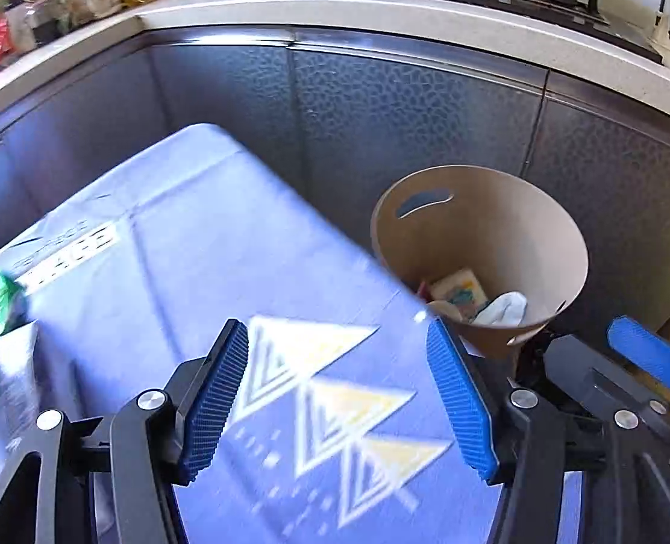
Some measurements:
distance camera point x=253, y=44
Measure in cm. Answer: 52.0 centimeters
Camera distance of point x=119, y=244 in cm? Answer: 28.4 centimeters
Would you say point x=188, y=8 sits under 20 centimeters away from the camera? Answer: no
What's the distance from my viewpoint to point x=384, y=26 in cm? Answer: 38.9 centimeters
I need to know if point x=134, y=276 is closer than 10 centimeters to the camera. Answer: no
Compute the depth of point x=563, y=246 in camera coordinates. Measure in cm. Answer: 33.9 centimeters
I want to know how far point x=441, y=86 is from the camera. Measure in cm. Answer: 43.0 centimeters
